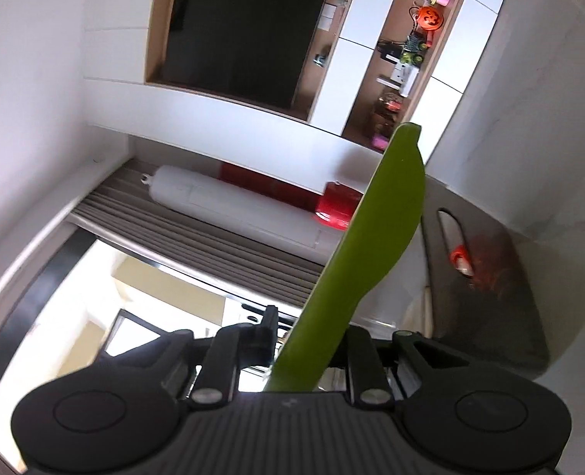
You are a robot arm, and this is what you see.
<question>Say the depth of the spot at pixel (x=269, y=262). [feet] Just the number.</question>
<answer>6.6</answer>
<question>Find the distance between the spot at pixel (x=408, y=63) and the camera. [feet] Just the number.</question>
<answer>4.4</answer>
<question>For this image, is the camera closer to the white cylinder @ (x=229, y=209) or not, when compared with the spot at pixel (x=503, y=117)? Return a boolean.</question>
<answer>False</answer>
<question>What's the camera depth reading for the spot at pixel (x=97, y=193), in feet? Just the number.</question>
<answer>6.6</answer>
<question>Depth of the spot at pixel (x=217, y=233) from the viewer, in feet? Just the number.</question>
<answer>6.8</answer>
